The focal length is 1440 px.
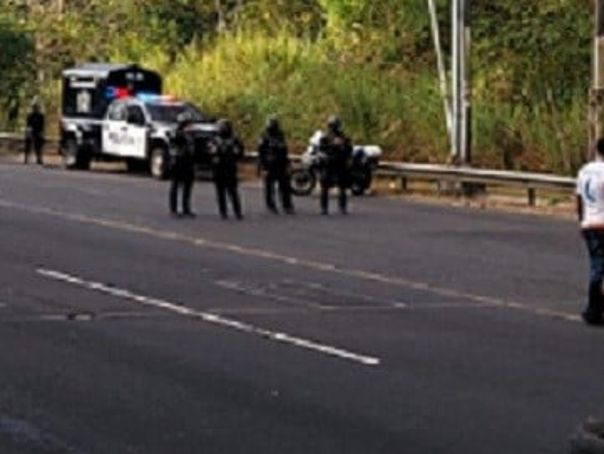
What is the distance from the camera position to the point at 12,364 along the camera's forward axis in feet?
34.7

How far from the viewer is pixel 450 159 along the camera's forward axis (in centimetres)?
2973

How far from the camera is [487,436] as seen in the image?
8663 mm

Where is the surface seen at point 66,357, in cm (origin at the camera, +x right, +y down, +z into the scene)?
(-178, 98, 1088)

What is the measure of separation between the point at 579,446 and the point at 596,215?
5.77 meters

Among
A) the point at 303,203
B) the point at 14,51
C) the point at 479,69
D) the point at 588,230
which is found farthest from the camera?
the point at 14,51

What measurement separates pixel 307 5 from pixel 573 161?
33.5 meters

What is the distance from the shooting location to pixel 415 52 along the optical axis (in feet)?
125

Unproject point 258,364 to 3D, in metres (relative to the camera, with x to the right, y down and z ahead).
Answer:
(-0.33, 1.03, 10.81)

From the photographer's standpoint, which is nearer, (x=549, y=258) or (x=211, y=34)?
(x=549, y=258)

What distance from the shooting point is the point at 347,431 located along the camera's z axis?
8.70 meters

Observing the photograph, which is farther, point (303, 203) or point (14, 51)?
point (14, 51)

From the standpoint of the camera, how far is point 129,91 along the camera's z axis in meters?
39.9

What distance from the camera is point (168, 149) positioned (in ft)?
111

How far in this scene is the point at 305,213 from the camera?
2461 cm

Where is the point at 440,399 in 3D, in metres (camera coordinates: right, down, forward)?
(0.94, 1.16, 9.70)

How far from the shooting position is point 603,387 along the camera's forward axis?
33.6ft

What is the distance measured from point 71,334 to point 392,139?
2221cm

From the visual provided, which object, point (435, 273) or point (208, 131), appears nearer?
point (435, 273)

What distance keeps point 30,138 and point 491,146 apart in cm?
1500

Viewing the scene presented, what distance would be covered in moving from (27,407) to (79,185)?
2197 cm

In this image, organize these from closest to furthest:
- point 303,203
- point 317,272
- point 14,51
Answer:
point 317,272 → point 303,203 → point 14,51

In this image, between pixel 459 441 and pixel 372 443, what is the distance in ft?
1.73
